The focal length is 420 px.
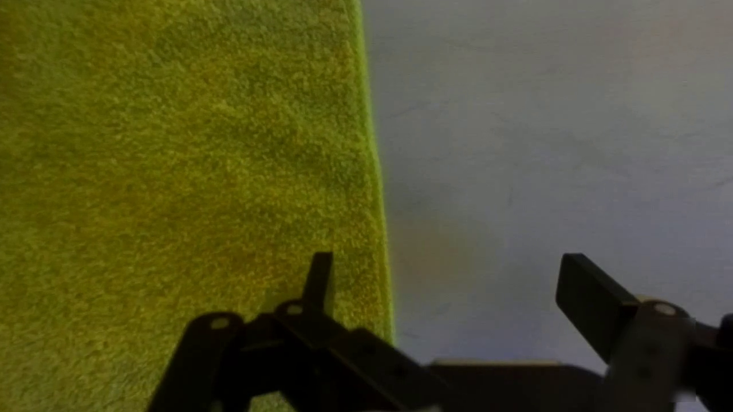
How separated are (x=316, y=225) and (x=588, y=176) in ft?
0.37

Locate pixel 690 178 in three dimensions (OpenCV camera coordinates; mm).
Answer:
(134, -12, 175)

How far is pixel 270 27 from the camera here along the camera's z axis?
0.15 m

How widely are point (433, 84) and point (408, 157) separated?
2.9cm

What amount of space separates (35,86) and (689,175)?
25.5 cm

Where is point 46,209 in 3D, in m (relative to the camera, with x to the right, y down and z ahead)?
(-0.122, 0.000, 0.159)

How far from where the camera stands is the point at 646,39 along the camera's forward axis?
16.1 cm

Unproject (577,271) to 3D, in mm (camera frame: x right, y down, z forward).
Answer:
(69, 21, 139)

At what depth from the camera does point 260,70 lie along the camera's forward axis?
154mm

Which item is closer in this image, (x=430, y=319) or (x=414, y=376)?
(x=414, y=376)

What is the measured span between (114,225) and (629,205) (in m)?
0.21

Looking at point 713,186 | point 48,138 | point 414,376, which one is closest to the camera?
point 414,376

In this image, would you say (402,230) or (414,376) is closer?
(414,376)

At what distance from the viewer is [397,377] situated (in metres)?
0.08

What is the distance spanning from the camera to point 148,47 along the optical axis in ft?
0.49

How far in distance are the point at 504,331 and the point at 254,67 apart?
150 mm

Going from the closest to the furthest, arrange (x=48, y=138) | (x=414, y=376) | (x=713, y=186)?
1. (x=414, y=376)
2. (x=48, y=138)
3. (x=713, y=186)

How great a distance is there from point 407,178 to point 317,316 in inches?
3.03

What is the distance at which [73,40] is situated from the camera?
0.485 feet

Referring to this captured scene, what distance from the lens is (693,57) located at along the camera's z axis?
0.16 meters

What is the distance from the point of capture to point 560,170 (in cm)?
17.1

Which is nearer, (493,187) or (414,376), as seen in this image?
(414,376)

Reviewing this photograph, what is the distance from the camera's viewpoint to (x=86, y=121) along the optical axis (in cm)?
15.3
